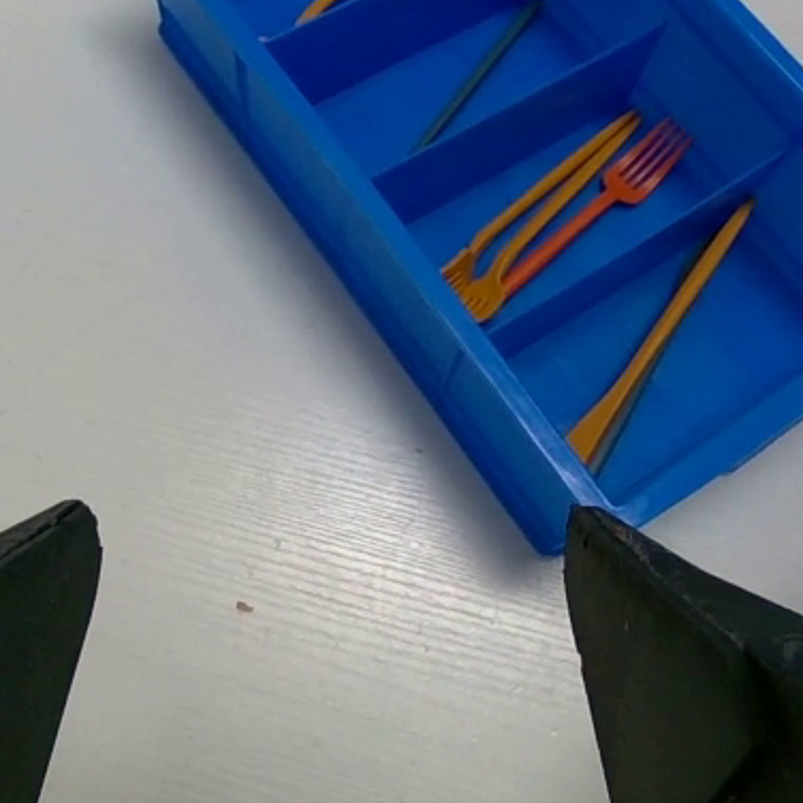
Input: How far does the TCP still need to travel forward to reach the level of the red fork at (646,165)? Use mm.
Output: The fingertips would draw even with the red fork at (646,165) after a forward move of 287 mm.
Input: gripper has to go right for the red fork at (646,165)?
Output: Yes
